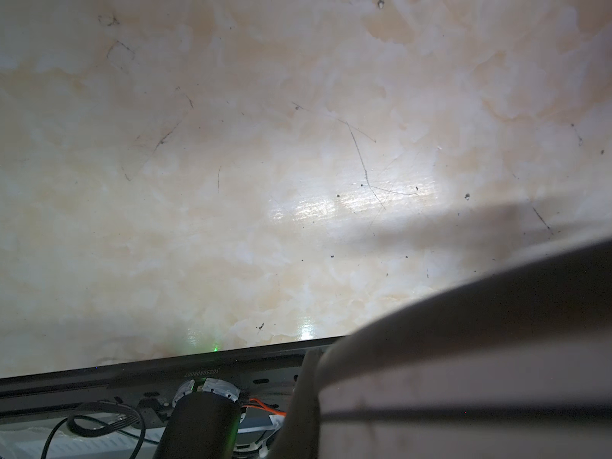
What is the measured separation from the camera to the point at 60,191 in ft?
0.61

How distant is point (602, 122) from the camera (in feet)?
0.48

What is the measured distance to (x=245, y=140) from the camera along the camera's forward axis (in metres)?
0.16

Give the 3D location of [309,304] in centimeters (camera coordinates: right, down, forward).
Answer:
(0.4, 6.0, 22.7)

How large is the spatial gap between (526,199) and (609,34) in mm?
95

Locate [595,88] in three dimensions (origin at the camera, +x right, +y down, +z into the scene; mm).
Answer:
(176, -80, 137)

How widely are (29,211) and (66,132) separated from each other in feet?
0.23

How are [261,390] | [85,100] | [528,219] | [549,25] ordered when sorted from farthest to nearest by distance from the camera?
[261,390], [528,219], [85,100], [549,25]

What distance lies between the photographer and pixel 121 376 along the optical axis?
0.901ft

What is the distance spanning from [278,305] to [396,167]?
0.473ft

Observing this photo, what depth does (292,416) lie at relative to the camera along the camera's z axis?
0.07 meters

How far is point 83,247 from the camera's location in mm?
208

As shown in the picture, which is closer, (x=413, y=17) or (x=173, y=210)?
(x=413, y=17)

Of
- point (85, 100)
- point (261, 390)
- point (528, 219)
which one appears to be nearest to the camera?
point (85, 100)

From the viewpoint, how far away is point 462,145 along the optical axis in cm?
15.8

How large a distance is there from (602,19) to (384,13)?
4.76 inches

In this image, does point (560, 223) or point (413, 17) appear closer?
point (413, 17)

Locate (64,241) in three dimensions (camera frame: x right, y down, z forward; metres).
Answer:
(-0.177, 0.007, 0.206)

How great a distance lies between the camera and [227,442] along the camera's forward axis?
0.24 meters

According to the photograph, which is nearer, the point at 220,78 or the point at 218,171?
the point at 220,78

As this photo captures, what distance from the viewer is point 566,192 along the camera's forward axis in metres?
0.17

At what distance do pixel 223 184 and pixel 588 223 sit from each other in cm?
27.2

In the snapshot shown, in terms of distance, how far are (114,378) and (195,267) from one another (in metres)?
0.16
